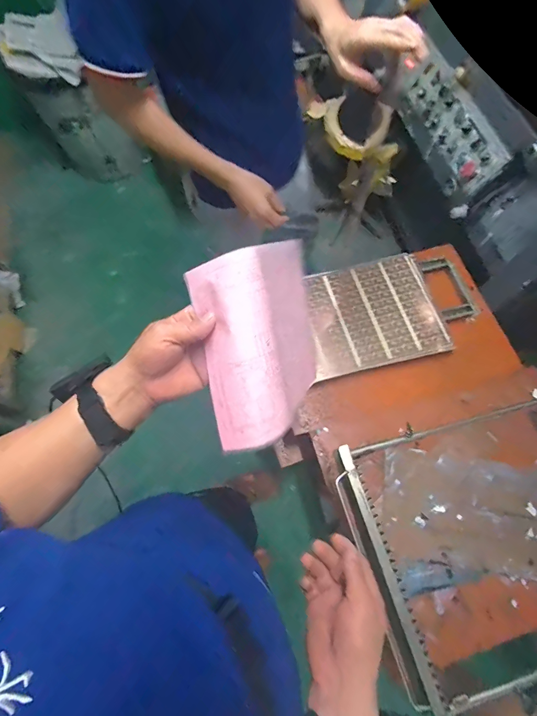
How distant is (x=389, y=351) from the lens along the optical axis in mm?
887

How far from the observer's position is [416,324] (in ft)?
3.014

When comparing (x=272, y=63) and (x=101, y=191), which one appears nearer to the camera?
(x=272, y=63)

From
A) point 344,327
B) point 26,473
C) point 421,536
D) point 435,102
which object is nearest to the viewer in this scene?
point 26,473

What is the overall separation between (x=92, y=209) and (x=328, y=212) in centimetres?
127.6

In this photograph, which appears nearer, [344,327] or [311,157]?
[344,327]

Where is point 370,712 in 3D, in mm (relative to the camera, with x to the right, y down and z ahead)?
(100, 345, 333)

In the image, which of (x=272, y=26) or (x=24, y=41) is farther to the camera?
(x=24, y=41)

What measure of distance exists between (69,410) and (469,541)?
2.806 ft

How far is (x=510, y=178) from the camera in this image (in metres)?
0.853

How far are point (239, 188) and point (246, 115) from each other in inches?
8.28

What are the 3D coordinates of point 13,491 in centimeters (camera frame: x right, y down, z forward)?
(-25.3, 13.3, 33.9)

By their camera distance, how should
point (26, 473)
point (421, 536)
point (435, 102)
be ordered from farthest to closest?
1. point (435, 102)
2. point (421, 536)
3. point (26, 473)

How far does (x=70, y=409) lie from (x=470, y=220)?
1.063 m

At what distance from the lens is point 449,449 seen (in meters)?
0.860

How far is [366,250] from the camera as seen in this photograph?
1.675m

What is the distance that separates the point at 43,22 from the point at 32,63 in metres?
0.150

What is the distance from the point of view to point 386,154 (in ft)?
4.283

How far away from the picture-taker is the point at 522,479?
2.579ft

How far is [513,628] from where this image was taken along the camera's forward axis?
71.3 cm

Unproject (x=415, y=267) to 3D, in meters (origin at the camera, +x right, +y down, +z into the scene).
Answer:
(0.420, -0.258, 0.974)

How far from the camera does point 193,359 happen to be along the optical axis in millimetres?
398

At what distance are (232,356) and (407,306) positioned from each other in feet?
2.328
